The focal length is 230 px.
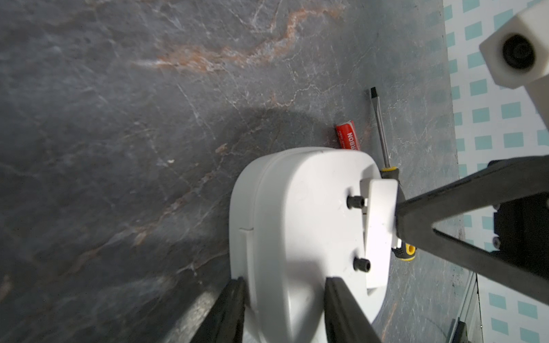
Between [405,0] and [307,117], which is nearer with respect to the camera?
[307,117]

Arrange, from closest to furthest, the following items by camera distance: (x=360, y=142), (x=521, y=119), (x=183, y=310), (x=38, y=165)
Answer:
(x=38, y=165)
(x=183, y=310)
(x=360, y=142)
(x=521, y=119)

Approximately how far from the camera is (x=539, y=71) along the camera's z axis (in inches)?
4.45

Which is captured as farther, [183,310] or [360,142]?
[360,142]

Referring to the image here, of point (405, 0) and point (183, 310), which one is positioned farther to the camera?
point (405, 0)

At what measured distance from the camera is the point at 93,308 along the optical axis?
79 millimetres

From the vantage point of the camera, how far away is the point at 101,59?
0.266 ft

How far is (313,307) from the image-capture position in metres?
0.092

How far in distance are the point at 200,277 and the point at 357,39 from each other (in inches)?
8.55

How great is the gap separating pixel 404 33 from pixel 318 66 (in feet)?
0.702

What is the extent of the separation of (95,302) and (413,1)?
0.456m

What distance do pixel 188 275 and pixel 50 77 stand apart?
8.1 centimetres

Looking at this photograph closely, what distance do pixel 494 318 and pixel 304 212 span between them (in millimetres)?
753

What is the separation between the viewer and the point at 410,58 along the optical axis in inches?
12.15

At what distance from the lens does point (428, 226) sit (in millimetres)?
126

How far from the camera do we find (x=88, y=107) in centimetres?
7.9

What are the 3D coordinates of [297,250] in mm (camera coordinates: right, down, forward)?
(9, 28, 88)

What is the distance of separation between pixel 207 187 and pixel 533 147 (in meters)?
0.667

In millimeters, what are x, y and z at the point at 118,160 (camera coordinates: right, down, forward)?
(-56, -4, 84)

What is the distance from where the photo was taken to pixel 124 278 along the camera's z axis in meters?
0.084

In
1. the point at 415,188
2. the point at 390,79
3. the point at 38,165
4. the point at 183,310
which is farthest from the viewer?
the point at 415,188

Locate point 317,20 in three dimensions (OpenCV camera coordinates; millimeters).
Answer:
(32, -105, 166)

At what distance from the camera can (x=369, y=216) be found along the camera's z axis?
0.123 meters
